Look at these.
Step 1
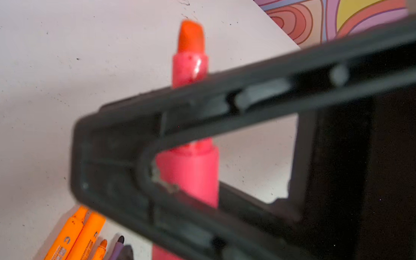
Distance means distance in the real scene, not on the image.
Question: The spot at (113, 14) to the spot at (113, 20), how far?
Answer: 0.6 inches

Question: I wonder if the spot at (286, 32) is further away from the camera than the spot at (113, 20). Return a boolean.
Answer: true

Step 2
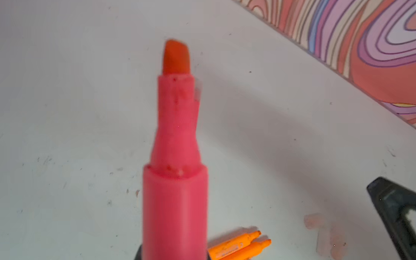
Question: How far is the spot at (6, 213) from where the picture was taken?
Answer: 9.0 inches

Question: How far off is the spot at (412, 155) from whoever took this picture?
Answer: 27.3 inches

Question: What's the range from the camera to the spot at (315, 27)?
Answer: 23.5 inches

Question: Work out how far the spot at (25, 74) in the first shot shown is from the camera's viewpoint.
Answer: 10.5 inches

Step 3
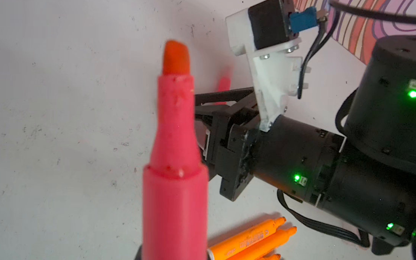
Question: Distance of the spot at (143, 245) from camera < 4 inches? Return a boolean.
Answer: true

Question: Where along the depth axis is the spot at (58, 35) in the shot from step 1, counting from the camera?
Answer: 12.6 inches

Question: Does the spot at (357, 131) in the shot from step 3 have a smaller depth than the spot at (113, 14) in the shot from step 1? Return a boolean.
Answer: true

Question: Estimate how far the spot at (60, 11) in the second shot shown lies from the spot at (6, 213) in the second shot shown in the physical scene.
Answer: 9.9 inches

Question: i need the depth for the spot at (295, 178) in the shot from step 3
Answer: 8.4 inches

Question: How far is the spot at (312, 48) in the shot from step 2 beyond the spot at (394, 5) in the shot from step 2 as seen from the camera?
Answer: 4.1 inches

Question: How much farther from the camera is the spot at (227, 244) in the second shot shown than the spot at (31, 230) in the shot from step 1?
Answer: 5.4 inches

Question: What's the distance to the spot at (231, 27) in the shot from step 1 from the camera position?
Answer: 22.6 inches

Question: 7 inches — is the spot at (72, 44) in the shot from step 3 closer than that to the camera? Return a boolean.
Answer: false

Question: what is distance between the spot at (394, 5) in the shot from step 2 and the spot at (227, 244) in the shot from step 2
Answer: 20.8 inches

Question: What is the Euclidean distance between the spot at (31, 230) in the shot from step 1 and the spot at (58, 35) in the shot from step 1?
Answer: 9.6 inches

